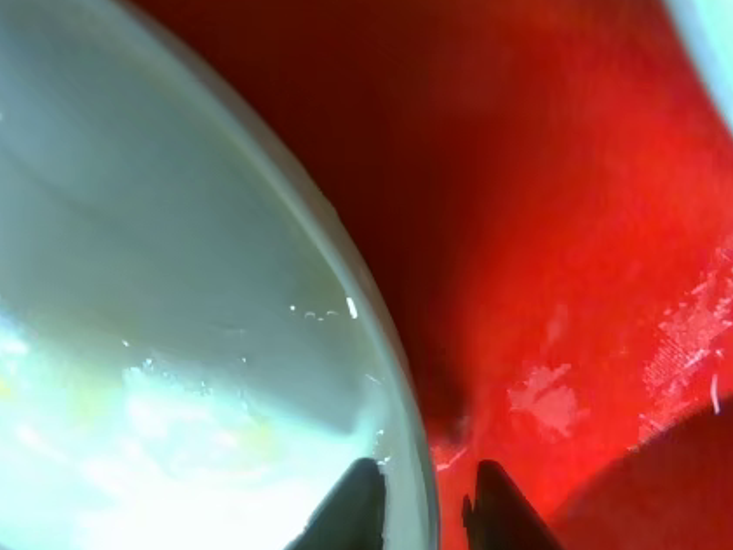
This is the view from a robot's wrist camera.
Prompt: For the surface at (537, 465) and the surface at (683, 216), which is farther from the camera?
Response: surface at (537, 465)

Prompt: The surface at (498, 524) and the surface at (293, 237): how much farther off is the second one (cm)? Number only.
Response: 2.7

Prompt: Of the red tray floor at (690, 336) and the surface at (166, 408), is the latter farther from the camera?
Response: Yep.

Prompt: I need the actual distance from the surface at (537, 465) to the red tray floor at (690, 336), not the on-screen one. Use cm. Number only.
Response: 3.8

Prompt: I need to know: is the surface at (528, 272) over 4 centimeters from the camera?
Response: Yep.

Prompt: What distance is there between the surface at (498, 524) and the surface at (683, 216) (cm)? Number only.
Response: 4.9

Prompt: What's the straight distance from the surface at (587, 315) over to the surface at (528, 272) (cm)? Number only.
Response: 1.2

